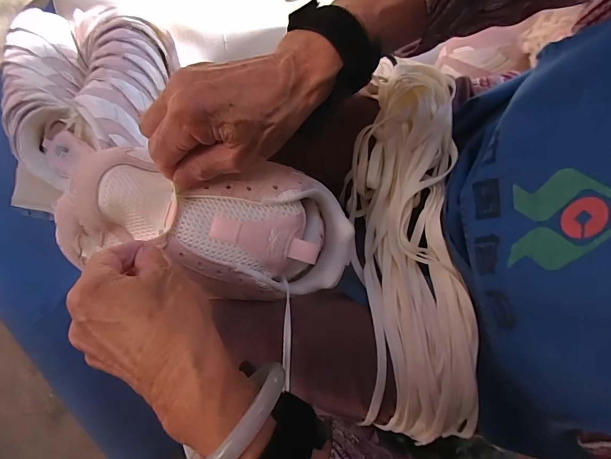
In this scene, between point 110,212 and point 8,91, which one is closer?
point 110,212

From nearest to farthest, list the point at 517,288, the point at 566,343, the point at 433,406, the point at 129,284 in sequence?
the point at 129,284 < the point at 566,343 < the point at 517,288 < the point at 433,406

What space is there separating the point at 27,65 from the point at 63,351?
54.3 cm

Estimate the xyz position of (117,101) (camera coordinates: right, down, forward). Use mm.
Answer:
(-318, -215, 610)

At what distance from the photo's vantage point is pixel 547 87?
0.25 meters

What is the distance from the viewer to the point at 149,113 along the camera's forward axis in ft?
0.78

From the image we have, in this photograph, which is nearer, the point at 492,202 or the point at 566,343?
the point at 566,343

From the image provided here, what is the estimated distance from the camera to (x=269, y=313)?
291 millimetres

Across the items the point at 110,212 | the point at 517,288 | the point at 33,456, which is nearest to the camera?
the point at 517,288

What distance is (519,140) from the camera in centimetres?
26.2

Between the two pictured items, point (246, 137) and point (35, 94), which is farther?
point (35, 94)

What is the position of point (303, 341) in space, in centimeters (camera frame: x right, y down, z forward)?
(-0.2, 8.8, 28.5)

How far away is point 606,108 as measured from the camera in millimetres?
215

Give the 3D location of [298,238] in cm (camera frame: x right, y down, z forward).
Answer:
(-0.6, 0.7, 27.8)

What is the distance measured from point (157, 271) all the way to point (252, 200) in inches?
3.56

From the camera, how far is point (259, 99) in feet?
0.73

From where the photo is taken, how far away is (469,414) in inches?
12.27

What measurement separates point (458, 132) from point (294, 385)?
27.2 centimetres

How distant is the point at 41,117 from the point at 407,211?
2.270ft

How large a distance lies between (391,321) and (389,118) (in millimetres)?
172

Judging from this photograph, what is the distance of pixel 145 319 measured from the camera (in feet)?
0.59

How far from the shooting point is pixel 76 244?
0.30 metres
